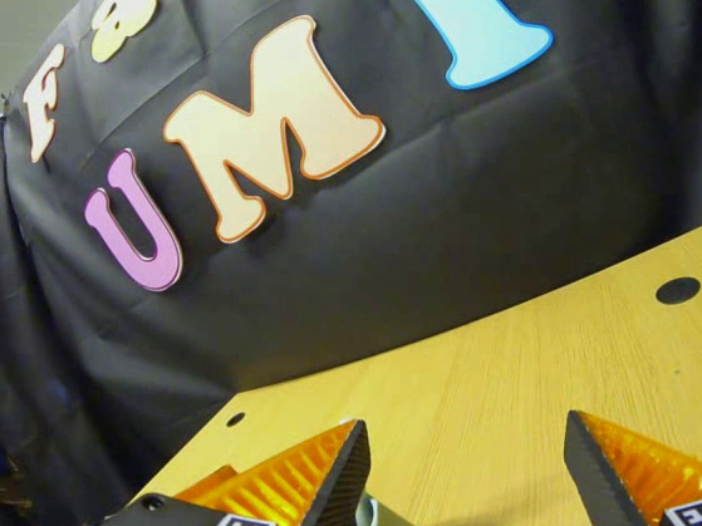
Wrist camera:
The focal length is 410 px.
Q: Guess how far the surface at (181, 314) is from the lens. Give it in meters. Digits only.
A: 0.830
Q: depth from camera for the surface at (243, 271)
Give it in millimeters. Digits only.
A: 742
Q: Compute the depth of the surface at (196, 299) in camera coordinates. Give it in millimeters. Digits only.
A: 802
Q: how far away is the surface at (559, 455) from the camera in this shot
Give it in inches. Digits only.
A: 9.6
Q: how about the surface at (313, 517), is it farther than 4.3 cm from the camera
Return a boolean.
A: true
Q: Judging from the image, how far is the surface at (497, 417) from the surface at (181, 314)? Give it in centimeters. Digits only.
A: 71.0
